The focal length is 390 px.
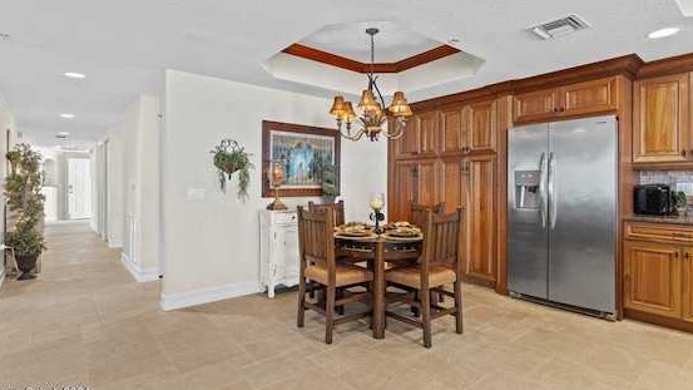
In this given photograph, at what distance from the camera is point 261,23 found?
107 inches

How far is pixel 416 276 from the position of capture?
10.1ft

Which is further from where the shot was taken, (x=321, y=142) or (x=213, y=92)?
(x=321, y=142)

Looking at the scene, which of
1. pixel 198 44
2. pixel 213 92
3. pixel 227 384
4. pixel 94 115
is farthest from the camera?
pixel 94 115

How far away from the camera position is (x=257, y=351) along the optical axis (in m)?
2.86

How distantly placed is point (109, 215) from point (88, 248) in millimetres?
704

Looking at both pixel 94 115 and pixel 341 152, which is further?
pixel 94 115

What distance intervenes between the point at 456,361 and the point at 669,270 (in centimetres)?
211

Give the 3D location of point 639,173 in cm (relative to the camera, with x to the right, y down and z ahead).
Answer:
(289, -21, 383)

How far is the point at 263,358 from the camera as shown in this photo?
276 cm

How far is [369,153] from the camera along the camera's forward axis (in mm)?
5532

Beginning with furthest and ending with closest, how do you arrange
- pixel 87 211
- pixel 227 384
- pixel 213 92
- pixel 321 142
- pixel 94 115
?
pixel 87 211 > pixel 94 115 > pixel 321 142 > pixel 213 92 > pixel 227 384

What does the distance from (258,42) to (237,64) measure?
0.64 meters

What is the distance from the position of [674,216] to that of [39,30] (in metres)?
5.41

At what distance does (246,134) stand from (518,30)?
2.86m

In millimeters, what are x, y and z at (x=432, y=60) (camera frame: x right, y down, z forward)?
(964, -1499, 4310)

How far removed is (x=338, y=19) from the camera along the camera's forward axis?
2.64m

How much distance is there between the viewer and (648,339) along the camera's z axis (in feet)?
10.2

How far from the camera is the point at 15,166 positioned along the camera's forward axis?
209 inches

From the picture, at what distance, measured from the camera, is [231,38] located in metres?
2.99

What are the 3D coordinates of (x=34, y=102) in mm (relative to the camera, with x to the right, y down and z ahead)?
(-4364, -1300, 5402)

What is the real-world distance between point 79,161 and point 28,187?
809 centimetres

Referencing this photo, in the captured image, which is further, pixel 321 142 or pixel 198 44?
pixel 321 142
